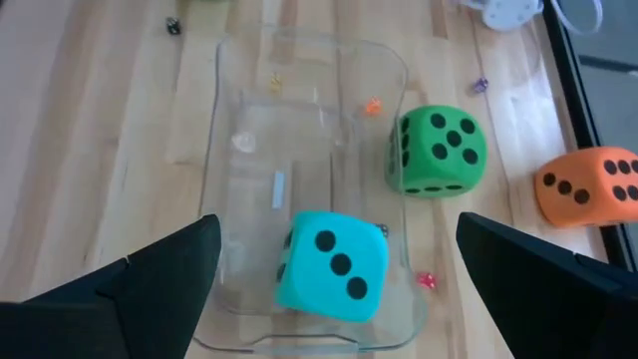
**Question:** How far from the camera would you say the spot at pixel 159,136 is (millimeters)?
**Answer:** approx. 338 millimeters

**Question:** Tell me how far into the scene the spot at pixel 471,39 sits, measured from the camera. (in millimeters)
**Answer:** approx. 474 millimeters

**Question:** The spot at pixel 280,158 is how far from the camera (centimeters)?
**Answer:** approx. 35.8 centimeters

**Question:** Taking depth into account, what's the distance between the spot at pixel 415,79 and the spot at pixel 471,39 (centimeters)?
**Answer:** approx. 12.8 centimeters

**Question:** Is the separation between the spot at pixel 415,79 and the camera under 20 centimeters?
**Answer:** no

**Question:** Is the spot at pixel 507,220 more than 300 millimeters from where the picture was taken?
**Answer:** yes

